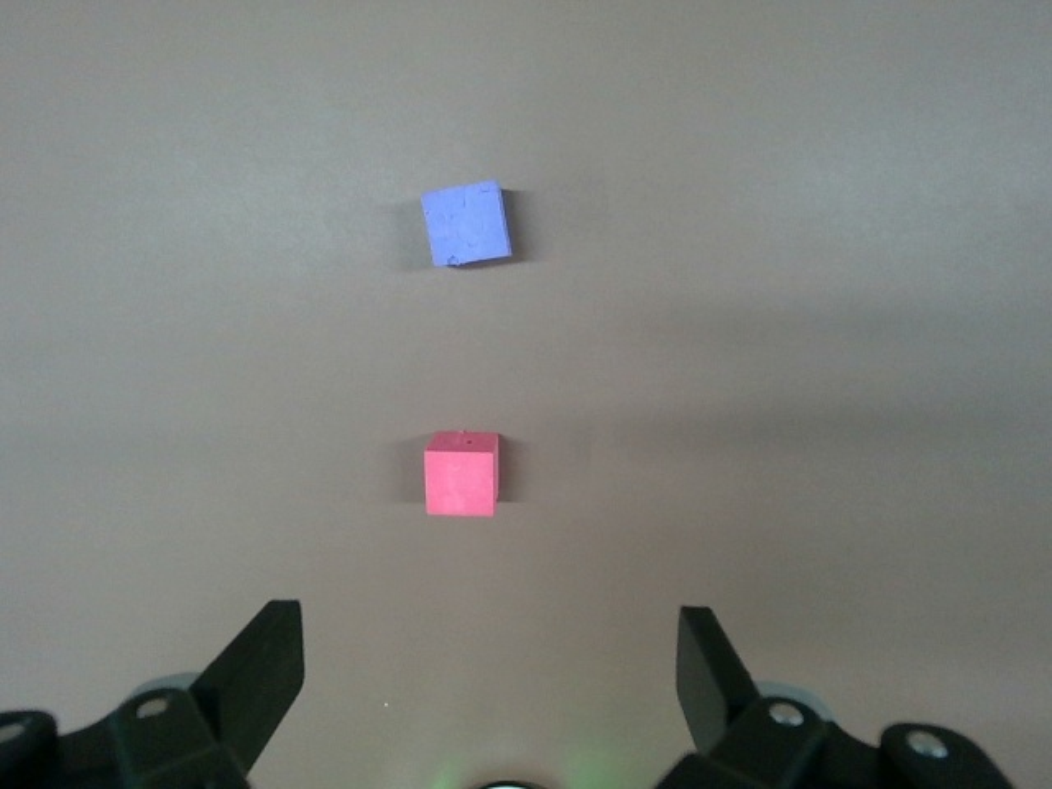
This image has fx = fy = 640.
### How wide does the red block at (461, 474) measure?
6.4 cm

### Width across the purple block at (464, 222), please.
6.4 cm

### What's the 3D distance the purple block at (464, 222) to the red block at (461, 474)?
21.1 cm

